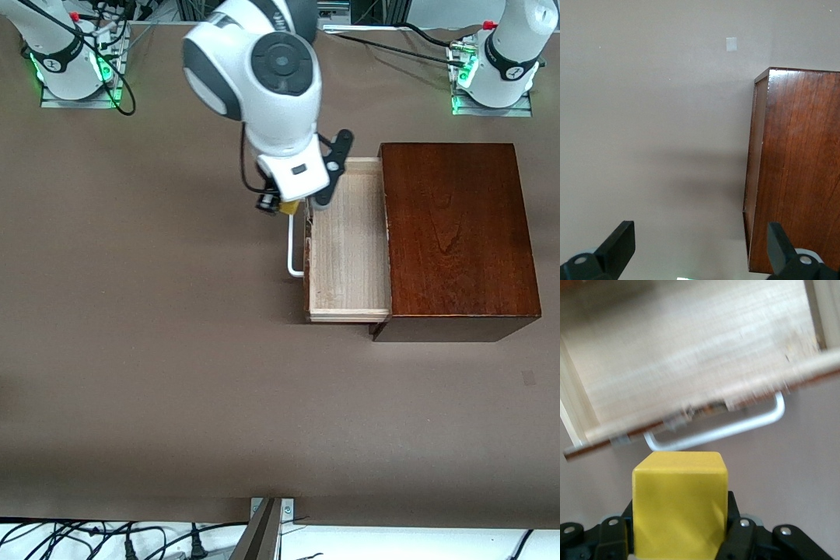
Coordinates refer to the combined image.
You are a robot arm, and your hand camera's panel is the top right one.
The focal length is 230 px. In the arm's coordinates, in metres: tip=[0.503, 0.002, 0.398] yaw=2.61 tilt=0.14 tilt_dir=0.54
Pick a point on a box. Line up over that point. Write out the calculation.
Box: at (830, 168)
Where the gripper would land: (721, 133)
Error right in the picture ≈ 0.177 m
Error up in the picture ≈ -0.020 m
Picture right, in the arm's axes = (cos(yaw), sin(yaw)) = (cos(2.61), sin(2.61)) = (-0.862, 0.507)
Picture up, in the arm's axes = (-sin(yaw), cos(yaw)) = (-0.507, -0.862)
Move = error right * picture right + error up * picture up = 0.177 * (-0.862, 0.507) + (-0.020) * (-0.507, -0.862) = (-0.142, 0.107) m
Goal = tip + move = (0.503, 0.002) + (-0.142, 0.107) = (0.361, 0.109) m
Distance to move = sqrt((-0.142)^2 + 0.107^2) = 0.178 m
Lined up before the move (within 0.02 m)? 0.178 >= 0.02, so no
